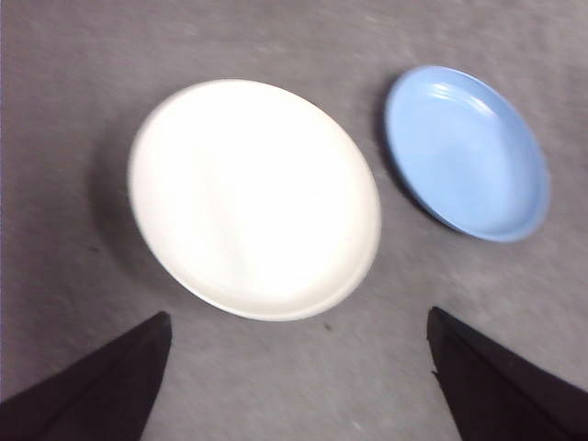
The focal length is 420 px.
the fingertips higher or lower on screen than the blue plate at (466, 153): Lower.
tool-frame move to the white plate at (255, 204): Left: 39 mm / down: 39 mm / forward: 230 mm.
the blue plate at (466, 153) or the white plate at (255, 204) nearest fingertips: The white plate.
